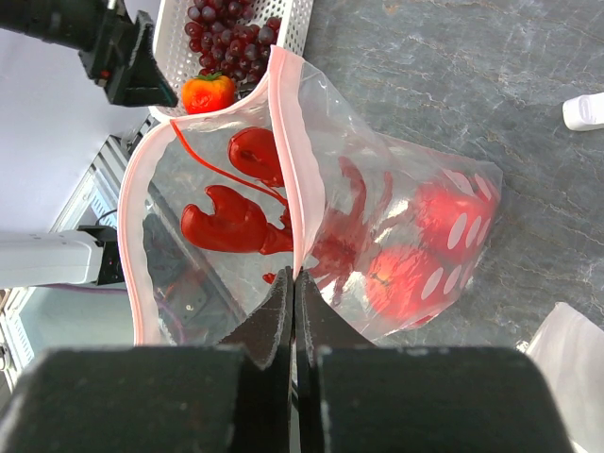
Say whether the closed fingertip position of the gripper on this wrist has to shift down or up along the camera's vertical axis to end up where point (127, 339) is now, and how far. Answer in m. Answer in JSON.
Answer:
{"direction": "down", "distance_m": 0.179}

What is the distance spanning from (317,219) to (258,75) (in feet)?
1.424

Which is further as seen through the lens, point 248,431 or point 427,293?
point 427,293

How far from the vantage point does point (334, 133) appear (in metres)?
0.167

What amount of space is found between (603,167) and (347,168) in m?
0.325

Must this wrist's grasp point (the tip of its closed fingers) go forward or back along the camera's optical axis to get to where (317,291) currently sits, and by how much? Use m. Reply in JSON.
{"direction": "back", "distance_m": 0.030}

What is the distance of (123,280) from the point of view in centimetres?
50.2

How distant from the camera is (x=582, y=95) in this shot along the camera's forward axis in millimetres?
343

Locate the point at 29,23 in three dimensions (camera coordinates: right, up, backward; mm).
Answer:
(-246, 186, -333)

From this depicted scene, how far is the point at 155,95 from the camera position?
1.401 ft

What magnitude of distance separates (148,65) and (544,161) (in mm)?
425

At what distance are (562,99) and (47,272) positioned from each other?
1.954 ft

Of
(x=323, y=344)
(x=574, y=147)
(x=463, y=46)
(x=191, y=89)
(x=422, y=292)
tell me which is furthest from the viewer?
(x=191, y=89)

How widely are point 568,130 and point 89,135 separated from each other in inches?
30.07

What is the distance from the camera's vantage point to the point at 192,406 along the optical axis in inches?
1.21

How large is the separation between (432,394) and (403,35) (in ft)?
1.675

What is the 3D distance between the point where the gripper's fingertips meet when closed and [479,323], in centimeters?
31.8

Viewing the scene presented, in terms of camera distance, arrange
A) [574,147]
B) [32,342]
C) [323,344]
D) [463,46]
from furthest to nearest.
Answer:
[32,342] → [463,46] → [574,147] → [323,344]

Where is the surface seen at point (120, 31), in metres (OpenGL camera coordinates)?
(-0.180, 0.196, -0.366)

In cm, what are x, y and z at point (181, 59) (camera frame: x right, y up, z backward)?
(-19.0, 26.9, -58.8)

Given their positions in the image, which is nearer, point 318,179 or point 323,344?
point 323,344

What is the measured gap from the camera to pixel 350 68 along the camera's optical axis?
0.488 meters

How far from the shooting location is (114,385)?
3.2cm

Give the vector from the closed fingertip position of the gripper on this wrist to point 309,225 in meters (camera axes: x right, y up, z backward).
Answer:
(0.005, 0.022, 0.016)

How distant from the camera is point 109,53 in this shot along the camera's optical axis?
0.377m

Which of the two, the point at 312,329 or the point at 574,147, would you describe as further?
the point at 574,147

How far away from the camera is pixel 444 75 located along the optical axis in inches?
16.89
